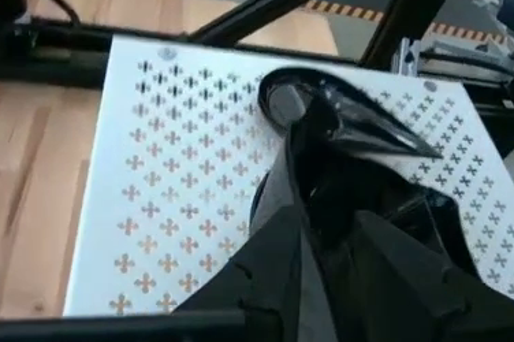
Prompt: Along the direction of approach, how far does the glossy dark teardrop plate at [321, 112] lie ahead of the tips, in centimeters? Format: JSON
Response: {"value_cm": 11.9}

